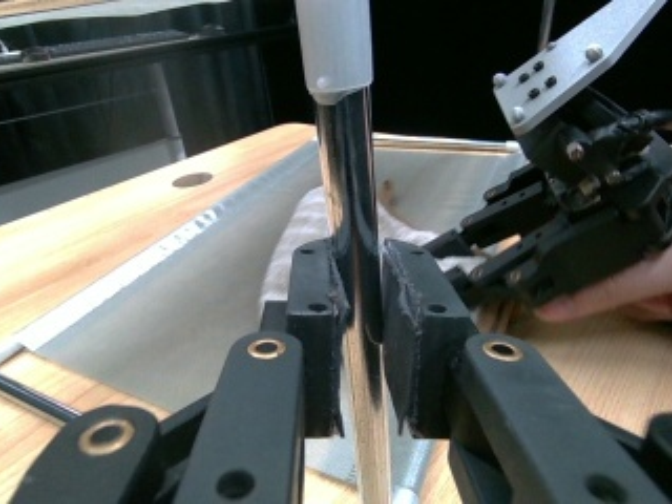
At what distance from the camera does the shelf near column 183, row 316 appear? That's 0.307 m.
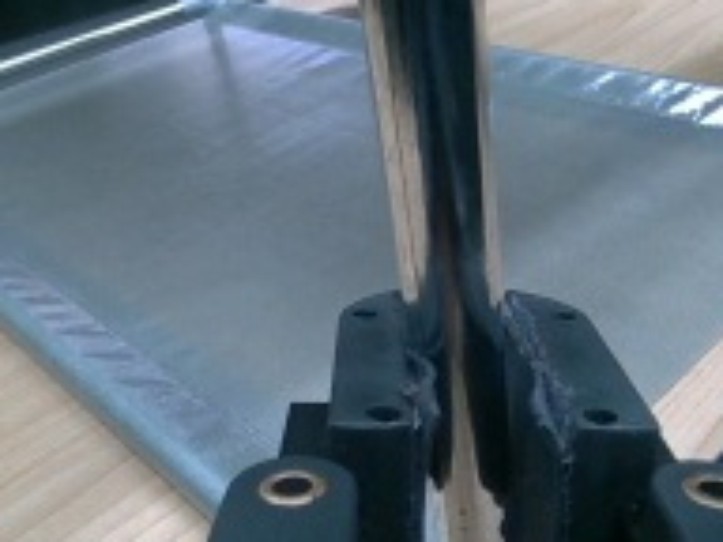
At what distance from the camera does the point at column 114, row 114 appear? That's 0.432 m.
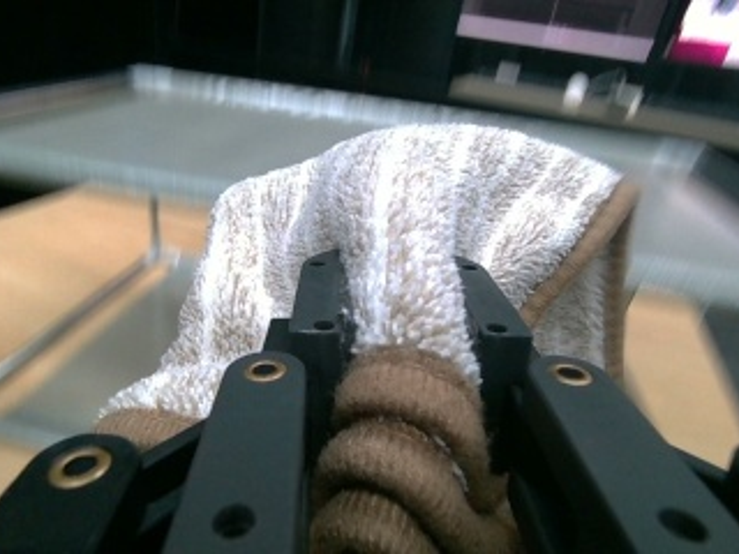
At what distance from the camera does the point at column 502, row 453 appear? That's 0.082 m.
